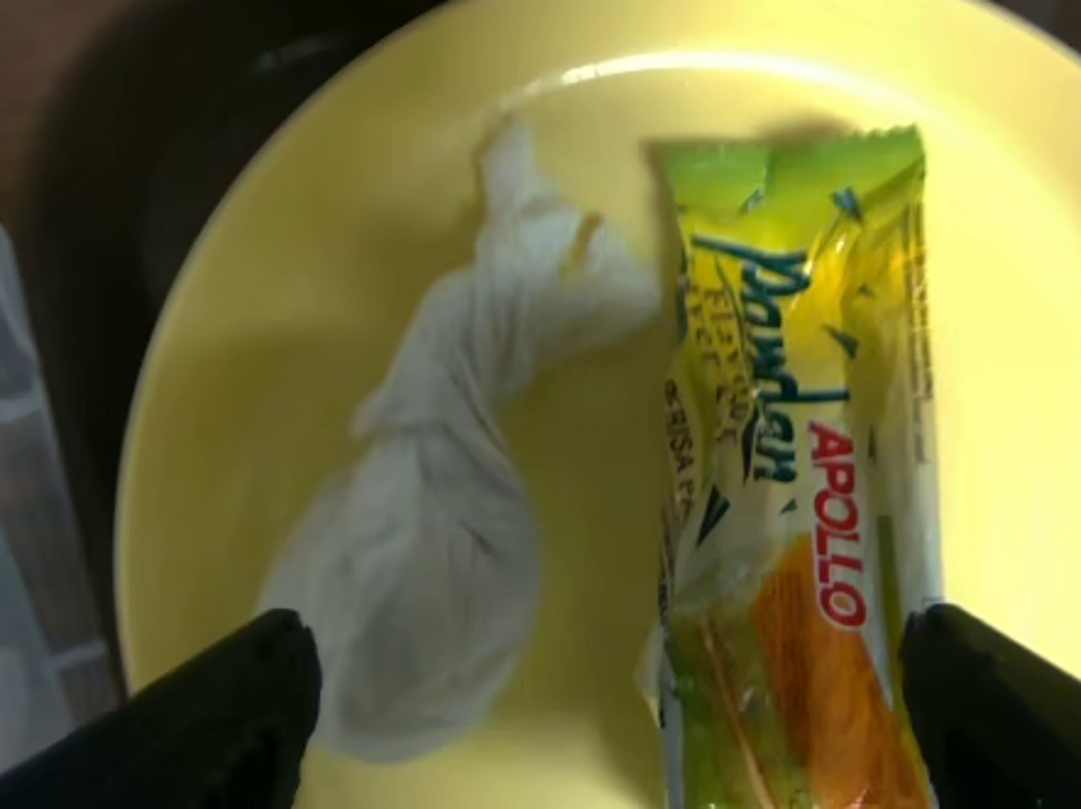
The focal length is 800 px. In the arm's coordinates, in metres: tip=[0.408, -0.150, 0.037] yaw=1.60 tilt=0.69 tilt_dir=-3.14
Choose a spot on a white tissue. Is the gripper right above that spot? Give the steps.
White tissue: pixel (407, 573)
Spot straight below the gripper: (594, 623)
Gap right in the image: about -0.028 m
Gap up in the image: about 0.009 m
Image right, in the arm's axes = (cos(yaw), sin(yaw)) = (cos(1.60), sin(1.60)) = (-0.029, 1.000)
Image up, in the arm's axes = (-sin(yaw), cos(yaw)) = (-1.000, -0.029)
Move = gap right * image right + gap up * image up = -0.028 * (-0.029, 1.000) + 0.009 * (-1.000, -0.029) = (-0.008, -0.028) m
Goal = tip + move = (0.408, -0.150) + (-0.008, -0.028) = (0.400, -0.178) m
Length of the move = sqrt((-0.008)^2 + (-0.028)^2) = 0.029 m
Lined up (within 0.02 m)? 0.029 >= 0.02, so no
